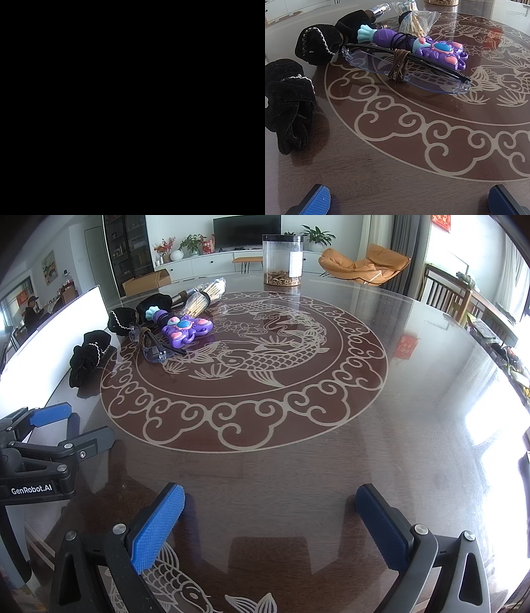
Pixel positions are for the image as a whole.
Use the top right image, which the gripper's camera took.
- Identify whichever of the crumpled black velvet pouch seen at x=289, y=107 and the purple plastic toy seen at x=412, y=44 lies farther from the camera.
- It's the purple plastic toy.
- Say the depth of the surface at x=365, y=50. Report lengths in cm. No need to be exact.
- Its depth is about 21cm.
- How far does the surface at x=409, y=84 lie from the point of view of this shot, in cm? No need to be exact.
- It's 18cm away.
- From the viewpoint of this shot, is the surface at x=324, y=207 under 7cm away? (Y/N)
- N
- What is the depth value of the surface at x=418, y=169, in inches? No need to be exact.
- Roughly 5in.
